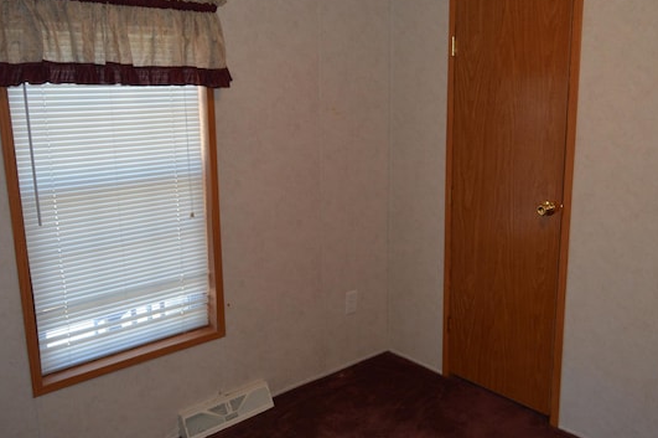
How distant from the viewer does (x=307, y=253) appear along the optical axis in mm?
3090

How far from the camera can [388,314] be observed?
354 cm

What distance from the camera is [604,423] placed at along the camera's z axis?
8.29ft

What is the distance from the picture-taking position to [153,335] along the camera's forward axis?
268cm

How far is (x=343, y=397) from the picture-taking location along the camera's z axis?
3.06m

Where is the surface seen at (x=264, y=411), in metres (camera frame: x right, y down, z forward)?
(-0.33, 0.98, 2.92)

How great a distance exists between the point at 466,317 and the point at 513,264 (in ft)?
1.49

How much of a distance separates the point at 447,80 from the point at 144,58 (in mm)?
1496

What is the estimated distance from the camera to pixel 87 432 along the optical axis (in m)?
2.48

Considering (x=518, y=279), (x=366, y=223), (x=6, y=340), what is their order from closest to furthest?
1. (x=6, y=340)
2. (x=518, y=279)
3. (x=366, y=223)

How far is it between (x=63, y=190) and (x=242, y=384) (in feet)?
4.27

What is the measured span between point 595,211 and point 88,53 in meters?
2.17

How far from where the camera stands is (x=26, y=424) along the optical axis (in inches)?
92.1

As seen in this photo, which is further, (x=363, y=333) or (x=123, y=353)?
(x=363, y=333)

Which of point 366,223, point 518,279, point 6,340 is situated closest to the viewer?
point 6,340

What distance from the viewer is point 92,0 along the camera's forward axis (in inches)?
86.0

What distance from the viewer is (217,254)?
2.74 m

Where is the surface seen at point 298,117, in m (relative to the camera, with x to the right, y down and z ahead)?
(-0.16, -0.52, 2.91)

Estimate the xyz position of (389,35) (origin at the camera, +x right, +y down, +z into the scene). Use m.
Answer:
(0.35, -1.05, 3.20)

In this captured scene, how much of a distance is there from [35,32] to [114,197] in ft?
2.33

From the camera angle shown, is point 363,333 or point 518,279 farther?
point 363,333

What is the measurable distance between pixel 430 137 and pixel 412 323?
3.70 feet
